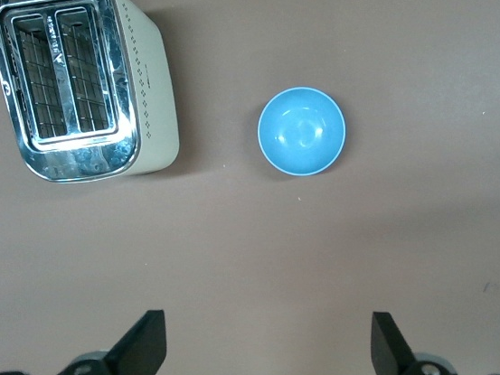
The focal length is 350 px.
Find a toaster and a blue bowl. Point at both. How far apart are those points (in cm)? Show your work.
Toaster: pixel (83, 68), depth ≈ 43.8 cm
Blue bowl: pixel (302, 126), depth ≈ 57.2 cm
Gap in the image plane ≈ 28.4 cm
Depth gap = 57.2 - 43.8 = 13.4 cm
Straight-line distance = sqrt(gap in the image plane^2 + depth gap^2) = sqrt(28.4^2 + 13.4^2) = 31.4 cm
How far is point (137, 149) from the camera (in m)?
0.43
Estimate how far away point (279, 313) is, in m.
0.63
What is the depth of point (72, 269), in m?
0.62
